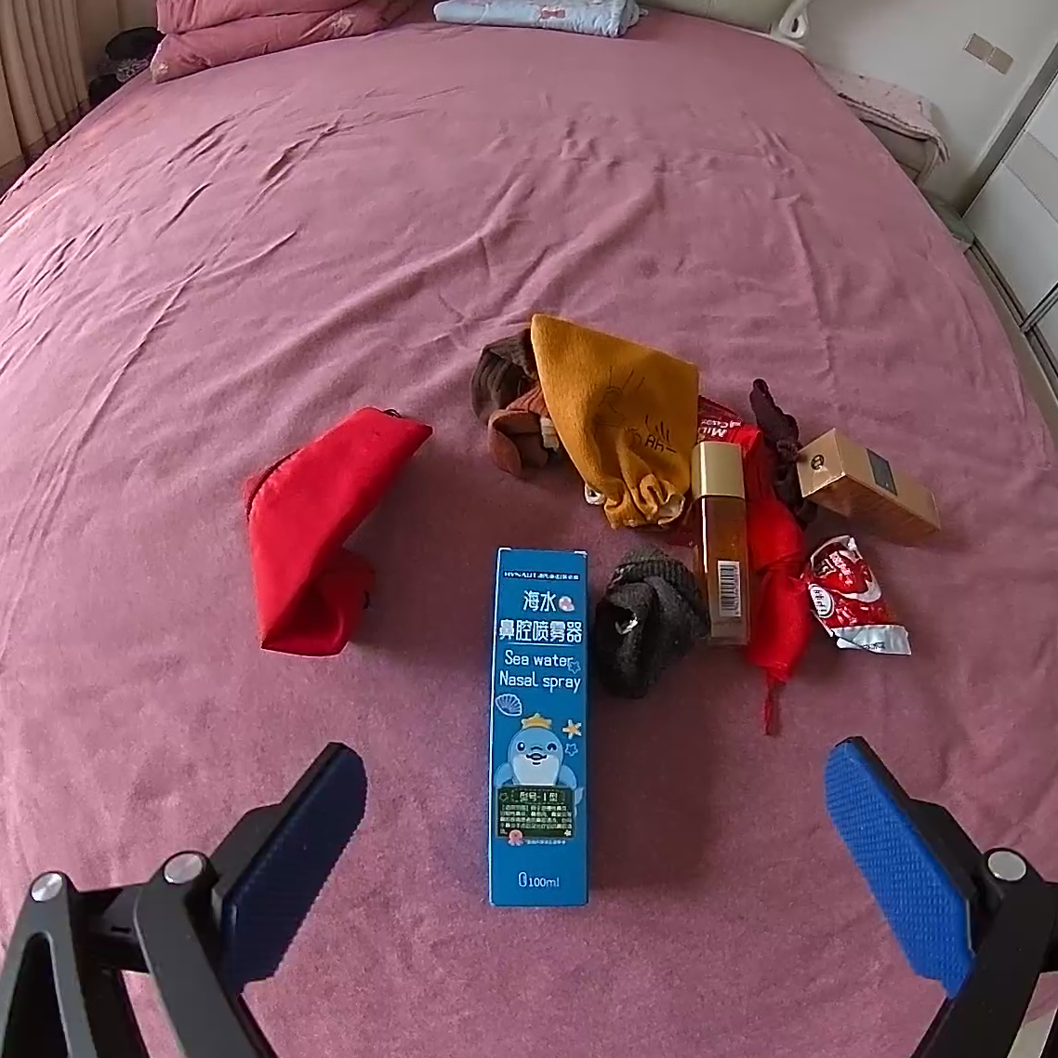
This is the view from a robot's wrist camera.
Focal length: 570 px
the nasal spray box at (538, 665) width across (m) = 0.045
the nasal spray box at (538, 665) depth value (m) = 0.269
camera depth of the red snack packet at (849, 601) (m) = 0.319
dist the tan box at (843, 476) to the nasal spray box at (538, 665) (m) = 0.207
